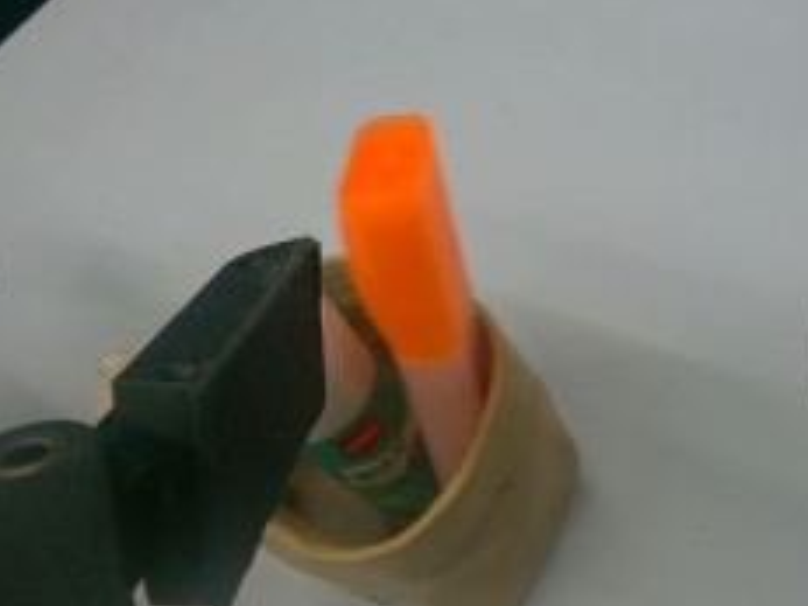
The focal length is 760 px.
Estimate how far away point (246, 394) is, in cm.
7.5
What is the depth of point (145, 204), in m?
0.346
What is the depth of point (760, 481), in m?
0.197
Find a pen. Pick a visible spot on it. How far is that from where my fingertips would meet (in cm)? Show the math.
Where the fingertips would meet: pixel (562, 284), depth ≈ 11.2 cm
Pen: pixel (407, 271), depth ≈ 12.7 cm
Ahead = object depth - fingertip depth = 12.7 - 11.2 = 1.5 cm
Right of the fingertips ≈ -2.5 cm
Down from the fingertips ≈ -0.1 cm
Straight-line distance = sqrt(ahead^2 + right^2 + down^2) = sqrt(1.5^2 + (-2.5)^2 + (-0.1)^2) = 2.9 cm
